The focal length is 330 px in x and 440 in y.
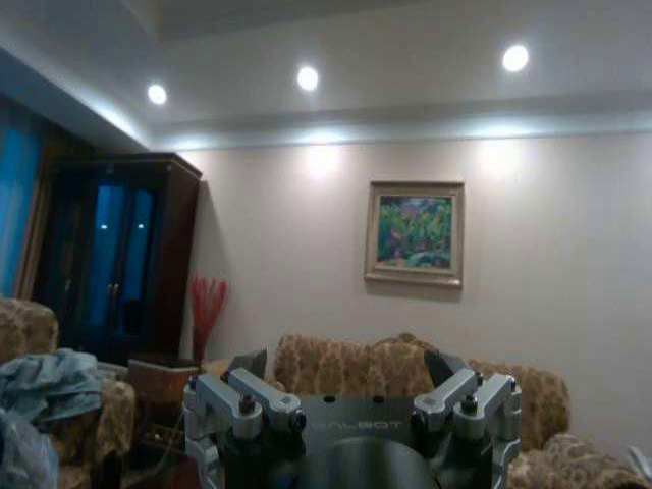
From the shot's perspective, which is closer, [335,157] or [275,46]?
[275,46]

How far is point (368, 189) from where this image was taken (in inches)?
112.36

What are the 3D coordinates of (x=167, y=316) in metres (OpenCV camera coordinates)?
(-1.464, 0.453, 2.999)

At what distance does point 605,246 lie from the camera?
229.9 centimetres

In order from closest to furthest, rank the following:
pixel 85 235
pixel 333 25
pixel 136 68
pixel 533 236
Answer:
pixel 333 25 → pixel 533 236 → pixel 136 68 → pixel 85 235

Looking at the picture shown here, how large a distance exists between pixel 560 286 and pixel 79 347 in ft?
12.96

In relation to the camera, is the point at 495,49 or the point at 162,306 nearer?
the point at 495,49

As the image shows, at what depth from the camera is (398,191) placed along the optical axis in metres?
2.75

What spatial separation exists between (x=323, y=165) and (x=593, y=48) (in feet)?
6.58

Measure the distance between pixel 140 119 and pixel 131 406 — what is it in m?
2.59

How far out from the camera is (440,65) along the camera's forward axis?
235.2cm

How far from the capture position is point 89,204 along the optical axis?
323.0cm

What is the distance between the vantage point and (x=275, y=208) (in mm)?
3081

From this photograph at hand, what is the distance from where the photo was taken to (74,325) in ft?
9.95

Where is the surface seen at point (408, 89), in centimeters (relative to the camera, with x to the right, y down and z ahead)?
(63.1, -95.4, 260.2)

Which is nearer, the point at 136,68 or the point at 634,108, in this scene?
the point at 634,108

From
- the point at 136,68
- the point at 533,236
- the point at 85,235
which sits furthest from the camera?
the point at 85,235

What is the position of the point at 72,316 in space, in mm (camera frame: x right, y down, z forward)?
(-2383, 464, 3058)

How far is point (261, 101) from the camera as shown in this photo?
2965 millimetres

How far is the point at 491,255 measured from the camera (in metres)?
2.50

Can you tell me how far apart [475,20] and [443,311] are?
1.50 meters

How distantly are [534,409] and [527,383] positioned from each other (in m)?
0.12

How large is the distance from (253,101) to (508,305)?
2466 mm
